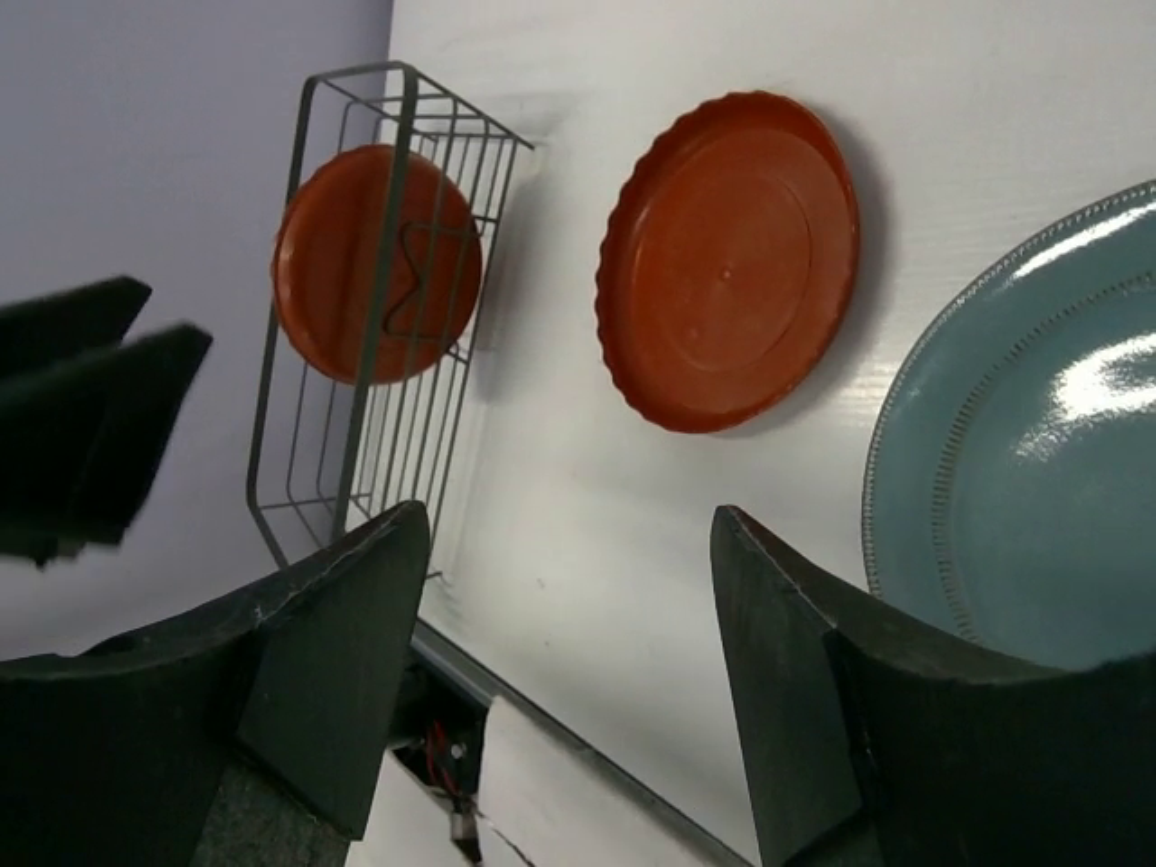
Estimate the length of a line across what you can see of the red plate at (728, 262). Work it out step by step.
Actual size: about 16.9 cm
Edges: (694, 430), (762, 92)
Apparent size = sqrt((762 - 694)^2 + (430 - 92)^2) = 345 px
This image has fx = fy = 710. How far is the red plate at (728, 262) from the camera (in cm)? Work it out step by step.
Distance from the camera = focal length * actual size / apparent size = 710 * 16.9 / 345 = 34.8 cm
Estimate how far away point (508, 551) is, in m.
0.53
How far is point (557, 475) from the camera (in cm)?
48.6
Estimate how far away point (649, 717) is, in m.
0.40
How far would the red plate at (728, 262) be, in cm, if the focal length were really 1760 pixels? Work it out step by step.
Distance from the camera = focal length * actual size / apparent size = 1760 * 16.9 / 345 = 86.2 cm
